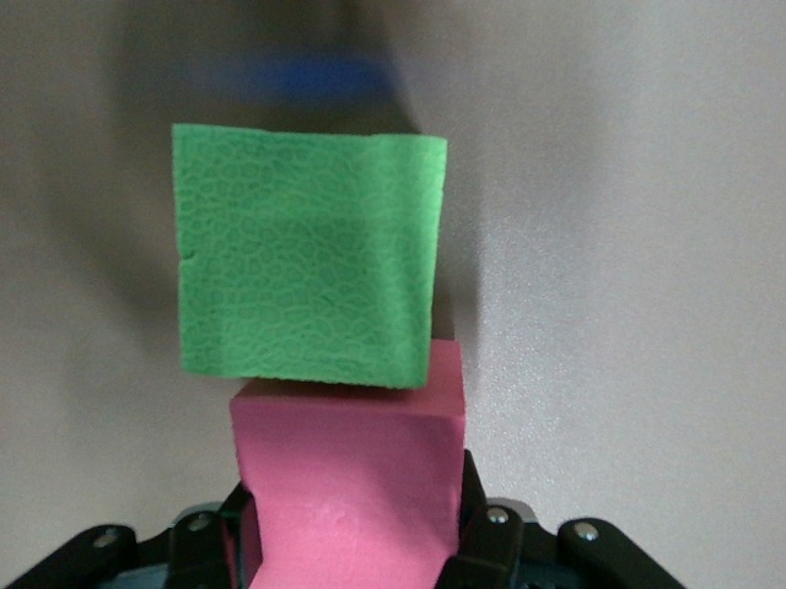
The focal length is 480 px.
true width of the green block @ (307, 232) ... 0.06 m
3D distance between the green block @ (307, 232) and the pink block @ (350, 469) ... 0.06 m
